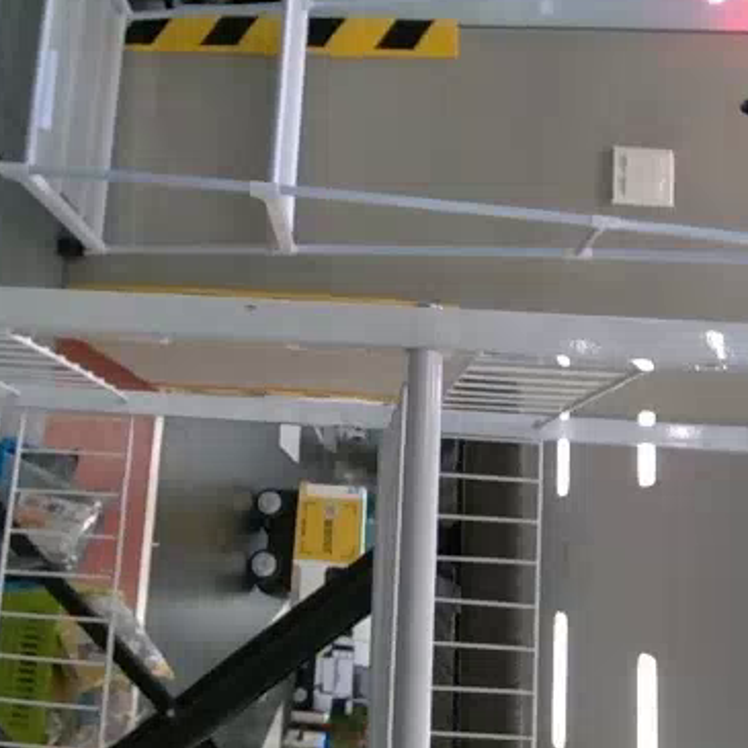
Is the white plate at (644, 175) more than 0.07 m in width? (yes/no)
yes
